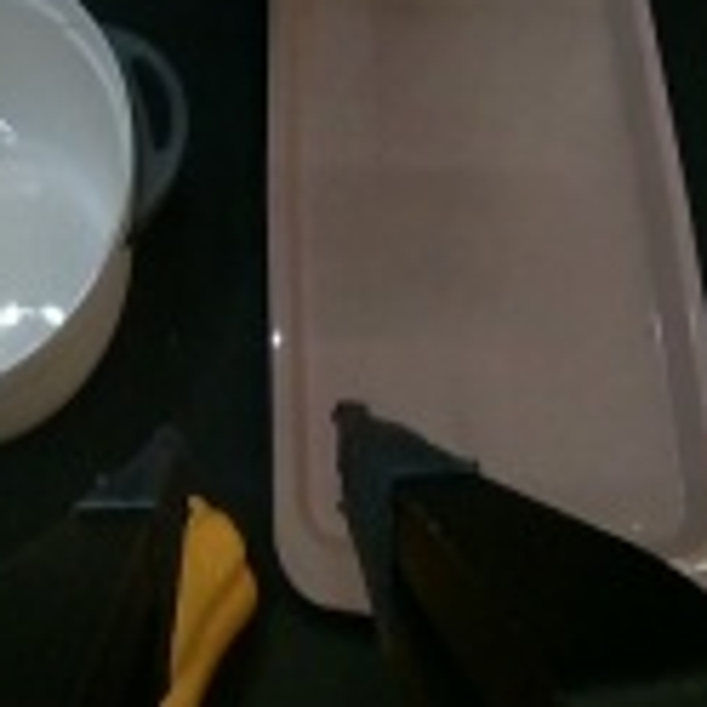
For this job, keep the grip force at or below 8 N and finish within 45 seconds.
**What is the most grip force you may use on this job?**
The most grip force I may use is 8 N.

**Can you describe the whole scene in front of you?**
A pale pinkish tray lies on a dark surface to the right, with nothing visible on it. Part of a white-lined round pot with a dark handle is at the upper left. My two dark gripper fingers reach in from the bottom, with a smooth yellow-orange object beside the left one.

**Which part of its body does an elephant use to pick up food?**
An elephant uses its trunk to pick up food.

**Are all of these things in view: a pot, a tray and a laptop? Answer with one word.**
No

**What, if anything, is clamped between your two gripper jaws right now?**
Nothing, the jaws are open

**How far off is the yellow-orange squash at (202,618) from the pink tray at (498,208)? Give it in centimeters. Number only.**
16.6

**Who is nearer to the camera, the yellow-orange squash at (202,618) or the pink tray at (498,208)?**
yellow-orange squash

